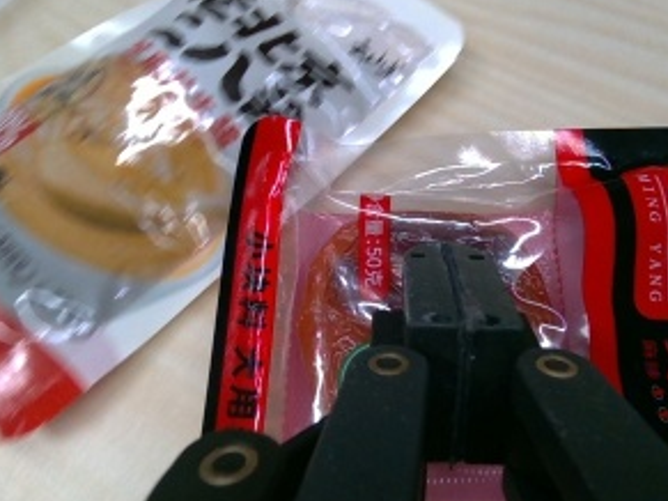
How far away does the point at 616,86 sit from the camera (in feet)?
0.496

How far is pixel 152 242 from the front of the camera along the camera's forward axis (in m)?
0.135

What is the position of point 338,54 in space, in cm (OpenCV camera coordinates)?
(0.2, -6.1, 15.5)

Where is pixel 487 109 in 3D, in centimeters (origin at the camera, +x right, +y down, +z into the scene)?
(4.8, -4.4, 15.2)

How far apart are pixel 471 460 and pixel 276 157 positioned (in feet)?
0.269

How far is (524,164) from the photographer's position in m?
0.122

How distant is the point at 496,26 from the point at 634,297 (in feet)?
0.334

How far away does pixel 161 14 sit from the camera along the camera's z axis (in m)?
0.163

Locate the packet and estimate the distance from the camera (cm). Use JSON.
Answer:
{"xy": [664, 270], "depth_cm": 11.5}

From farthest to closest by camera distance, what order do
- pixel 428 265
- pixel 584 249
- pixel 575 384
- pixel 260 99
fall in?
pixel 260 99 → pixel 584 249 → pixel 428 265 → pixel 575 384

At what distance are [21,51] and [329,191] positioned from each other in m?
0.123

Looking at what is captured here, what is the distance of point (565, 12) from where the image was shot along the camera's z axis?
0.536 feet

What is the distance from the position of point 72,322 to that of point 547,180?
122 mm

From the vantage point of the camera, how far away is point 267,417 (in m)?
0.098

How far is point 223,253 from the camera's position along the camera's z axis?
5.11 inches

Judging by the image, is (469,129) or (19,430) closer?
(19,430)

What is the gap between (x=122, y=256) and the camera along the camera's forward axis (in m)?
0.133

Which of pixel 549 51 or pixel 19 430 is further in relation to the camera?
pixel 549 51
